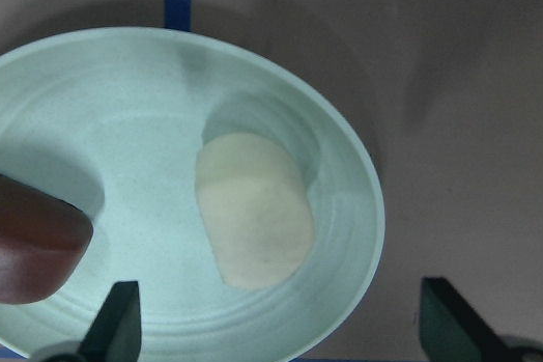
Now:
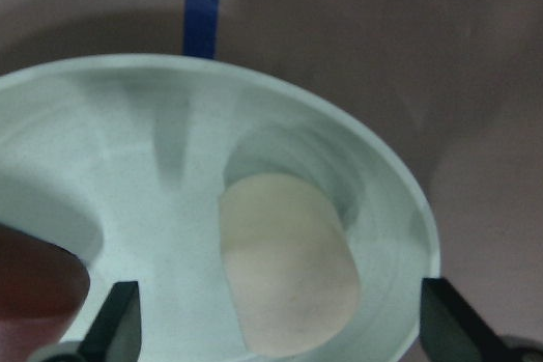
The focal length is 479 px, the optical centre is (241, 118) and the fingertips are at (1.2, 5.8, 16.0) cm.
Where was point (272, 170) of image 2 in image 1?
[241, 131]
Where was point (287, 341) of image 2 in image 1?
[255, 272]
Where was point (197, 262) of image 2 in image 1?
[184, 216]
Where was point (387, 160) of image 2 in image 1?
[335, 120]
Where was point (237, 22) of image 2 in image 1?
[207, 6]
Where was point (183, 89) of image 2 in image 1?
[165, 60]
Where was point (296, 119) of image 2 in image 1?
[260, 86]
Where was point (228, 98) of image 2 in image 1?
[202, 67]
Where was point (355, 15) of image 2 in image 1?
out of view
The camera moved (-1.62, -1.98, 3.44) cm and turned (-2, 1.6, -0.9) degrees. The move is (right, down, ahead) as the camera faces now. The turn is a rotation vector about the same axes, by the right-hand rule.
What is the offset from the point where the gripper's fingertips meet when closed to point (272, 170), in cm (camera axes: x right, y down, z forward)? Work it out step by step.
Same point in image 1: (241, 131)
Lens distortion: small
With the camera's turn undone = (241, 131) rotated by (2, -1.6, 0.9) degrees = (228, 114)
Disparity in y = 114 - 170 = -56 px
Pixels from centre = 114 - 118 = -4 px
Depth = (focal length * move down - pixels from centre * move ahead) / disparity = (479 * (-1.98) - (-4) * 3.44) / (-56) = (-948.42 - (-13.76)) / (-56) = -934.66 / (-56) = 16.7 cm
Right of the camera = (x - centre x) * depth / focal length = (272 - 241) * 16.7 / 479 = 1.1 cm
Down from the camera = (y - centre y) * depth / focal length = (170 - 118) * 16.7 / 479 = 1.8 cm
Offset = (right, down, depth) - fingertips = (1.1, 1.8, 16.7) - (1.2, 5.8, 16.0) = (-0.1, -4.0, 0.7) cm
Between the fingers? no
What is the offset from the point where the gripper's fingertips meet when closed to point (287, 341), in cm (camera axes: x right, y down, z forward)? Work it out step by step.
Same point in image 1: (255, 272)
Lens distortion: small
With the camera's turn undone = (255, 272) rotated by (2, -1.6, 0.9) degrees = (239, 254)
Disparity in y = 254 - 341 = -87 px
Pixels from centre = 254 - 118 = 136 px
Depth = (focal length * move down - pixels from centre * move ahead) / disparity = (479 * (-1.98) - 136 * 3.44) / (-87) = (-948.42 - 467.84) / (-87) = -1416.26 / (-87) = 16.3 cm
Right of the camera = (x - centre x) * depth / focal length = (287 - 241) * 16.3 / 479 = 1.6 cm
Down from the camera = (y - centre y) * depth / focal length = (341 - 118) * 16.3 / 479 = 7.6 cm
Offset = (right, down, depth) - fingertips = (1.6, 7.6, 16.3) - (1.2, 5.8, 16.0) = (0.4, 1.8, 0.3) cm
Between the fingers? maybe
